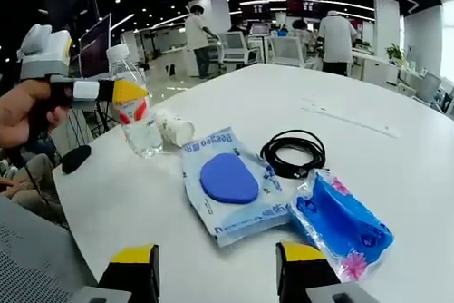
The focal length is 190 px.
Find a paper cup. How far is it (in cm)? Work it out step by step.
Position in the image: (176, 131)
Edges: (167, 140), (178, 117)
Apparent size = √((178 − 167)² + (140 − 117)²) = 25 px
Actual size ≈ 4.9 cm
Distance from the camera = focal length × actual size ÷ apparent size = 190 × 4.9 ÷ 25 = 37.2 cm
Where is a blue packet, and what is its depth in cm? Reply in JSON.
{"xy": [333, 221], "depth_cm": 18.1}
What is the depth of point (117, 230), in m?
0.234
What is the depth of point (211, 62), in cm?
341.6
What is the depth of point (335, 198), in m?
0.188
